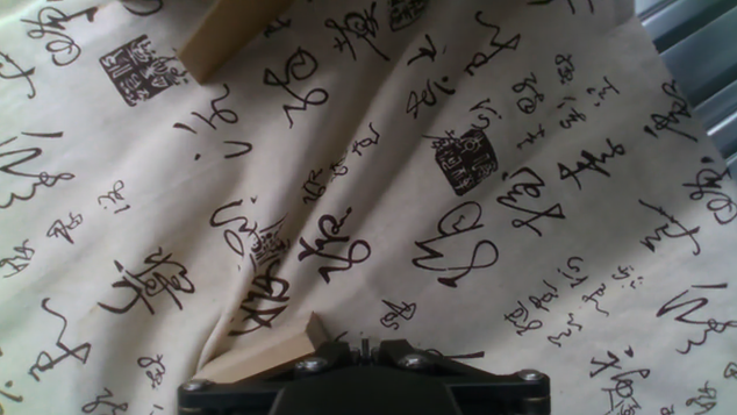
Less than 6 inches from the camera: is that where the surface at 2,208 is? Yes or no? No
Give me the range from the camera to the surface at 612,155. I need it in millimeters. I'd say 332 millimeters.
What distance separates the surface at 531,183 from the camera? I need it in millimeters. Estimated at 323 millimeters.
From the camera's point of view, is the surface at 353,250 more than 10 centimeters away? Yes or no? Yes
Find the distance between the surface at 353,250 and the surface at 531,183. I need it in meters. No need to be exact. Approximately 0.12 meters.
